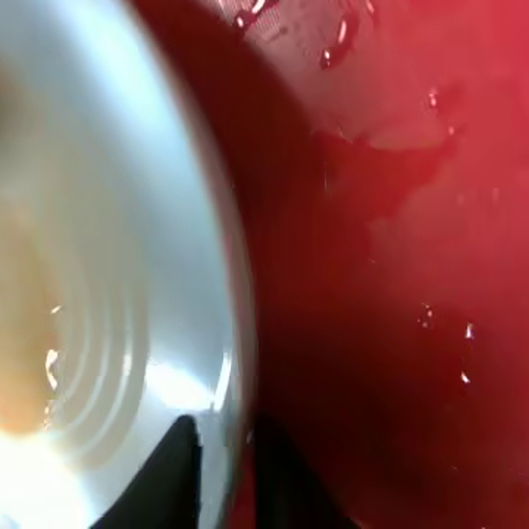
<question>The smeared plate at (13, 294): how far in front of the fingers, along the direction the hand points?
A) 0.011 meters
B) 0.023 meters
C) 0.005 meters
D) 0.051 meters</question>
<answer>D</answer>
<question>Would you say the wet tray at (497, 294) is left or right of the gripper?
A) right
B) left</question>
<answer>A</answer>
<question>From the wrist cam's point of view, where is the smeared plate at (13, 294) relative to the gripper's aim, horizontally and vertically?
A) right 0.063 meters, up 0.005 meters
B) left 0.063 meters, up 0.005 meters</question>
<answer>B</answer>
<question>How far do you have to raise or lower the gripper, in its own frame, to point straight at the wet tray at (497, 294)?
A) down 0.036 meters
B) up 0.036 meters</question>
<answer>B</answer>
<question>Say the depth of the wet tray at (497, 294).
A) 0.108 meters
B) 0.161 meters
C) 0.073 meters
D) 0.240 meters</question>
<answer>C</answer>
